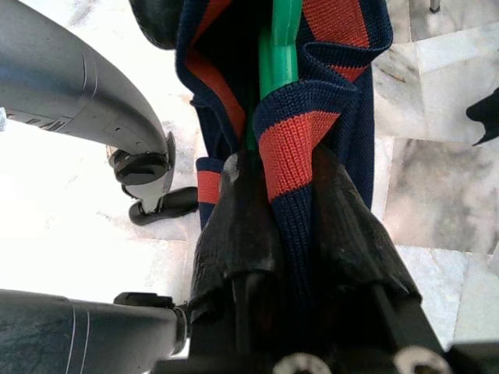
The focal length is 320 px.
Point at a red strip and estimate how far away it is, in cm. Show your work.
Location: (288, 142)
Edges: (287, 120), (311, 173)
Size in the image = √((311 - 287)² + (173 - 120)²) = 58 px
Physical size ≈ 1.1 cm
Distance = focal length · physical size / size in the image = 320 · 1.1 / 58 = 6.1 cm
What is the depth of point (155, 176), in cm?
50.6
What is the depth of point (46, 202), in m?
0.808
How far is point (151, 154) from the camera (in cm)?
46.4
